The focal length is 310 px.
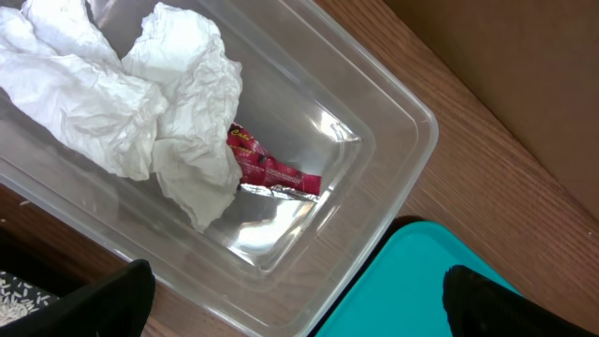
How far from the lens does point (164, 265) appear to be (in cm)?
18.3

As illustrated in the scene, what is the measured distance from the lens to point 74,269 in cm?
25.4

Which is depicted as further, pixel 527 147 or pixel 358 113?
pixel 527 147

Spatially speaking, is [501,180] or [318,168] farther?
[501,180]

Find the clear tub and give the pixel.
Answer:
[393,140]

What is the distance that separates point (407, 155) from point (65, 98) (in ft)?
0.824

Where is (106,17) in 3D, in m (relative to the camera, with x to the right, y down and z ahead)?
(-0.166, -0.130, 0.257)

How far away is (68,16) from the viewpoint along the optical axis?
0.238m

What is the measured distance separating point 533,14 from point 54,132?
1.206 ft

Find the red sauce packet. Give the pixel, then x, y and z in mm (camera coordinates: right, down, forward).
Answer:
(272, 173), at (-23, 3, 255)

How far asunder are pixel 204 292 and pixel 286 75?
202 millimetres

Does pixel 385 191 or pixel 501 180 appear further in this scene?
pixel 501 180

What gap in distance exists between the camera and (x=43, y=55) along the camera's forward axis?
22.6cm

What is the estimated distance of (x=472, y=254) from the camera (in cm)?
32.2

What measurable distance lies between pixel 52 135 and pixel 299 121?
0.206 m

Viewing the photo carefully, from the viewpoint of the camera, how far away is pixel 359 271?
1.005 feet

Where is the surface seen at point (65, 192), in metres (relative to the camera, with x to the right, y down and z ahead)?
(-0.188, 0.018, 0.240)

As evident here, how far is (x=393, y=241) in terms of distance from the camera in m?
0.310

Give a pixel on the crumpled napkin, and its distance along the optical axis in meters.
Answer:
(141, 112), 0.227 meters

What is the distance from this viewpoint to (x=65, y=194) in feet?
0.786
